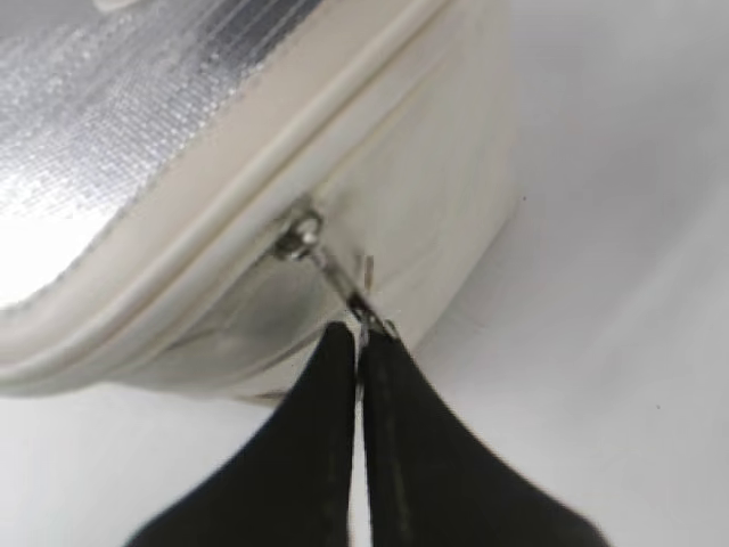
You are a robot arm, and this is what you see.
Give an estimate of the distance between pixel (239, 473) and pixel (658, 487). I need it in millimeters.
Estimated: 147mm.
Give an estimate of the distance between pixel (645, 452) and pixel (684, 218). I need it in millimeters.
Estimated: 79mm.
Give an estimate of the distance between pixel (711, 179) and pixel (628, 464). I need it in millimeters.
Estimated: 100mm.
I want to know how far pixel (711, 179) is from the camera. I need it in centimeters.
Pixel (711, 179) sits about 19.4cm away.
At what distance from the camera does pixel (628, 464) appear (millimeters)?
It's about 170mm away.
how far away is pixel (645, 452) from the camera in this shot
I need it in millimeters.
170mm from the camera.
